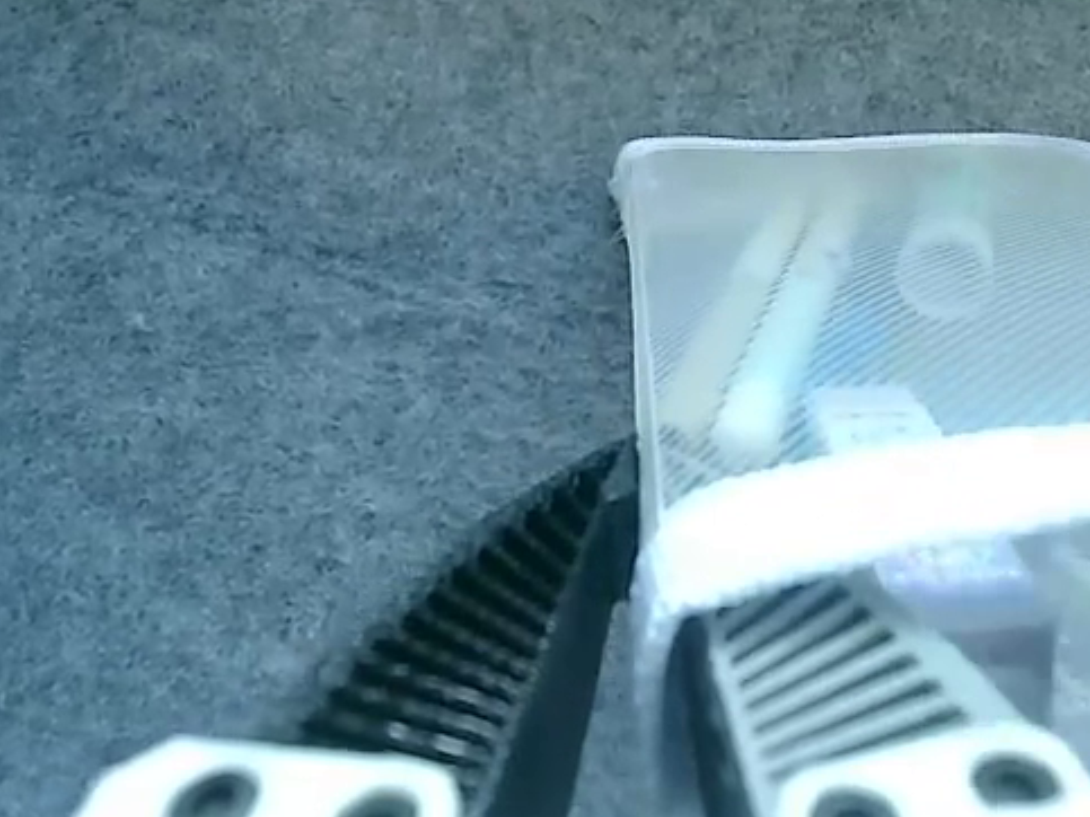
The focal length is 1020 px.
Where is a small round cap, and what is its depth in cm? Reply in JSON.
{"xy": [944, 260], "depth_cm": 26.8}
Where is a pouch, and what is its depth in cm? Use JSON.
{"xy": [1012, 321], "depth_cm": 25.9}
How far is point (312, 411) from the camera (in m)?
0.27
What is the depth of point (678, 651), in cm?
10.7
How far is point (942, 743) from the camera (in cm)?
7.8
